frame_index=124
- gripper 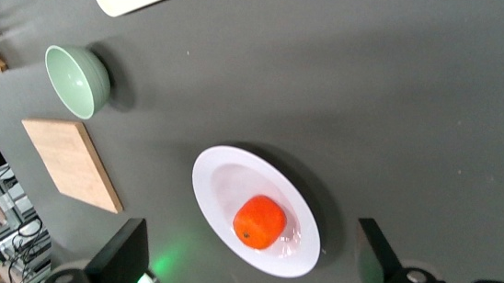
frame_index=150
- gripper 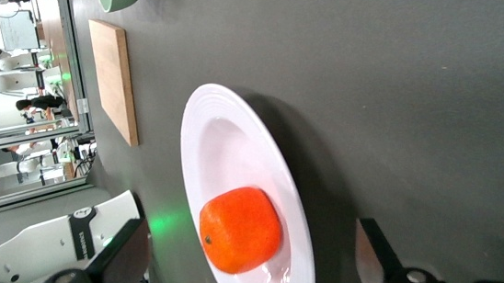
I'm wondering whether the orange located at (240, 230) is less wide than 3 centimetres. no
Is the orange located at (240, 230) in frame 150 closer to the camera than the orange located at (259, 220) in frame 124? yes
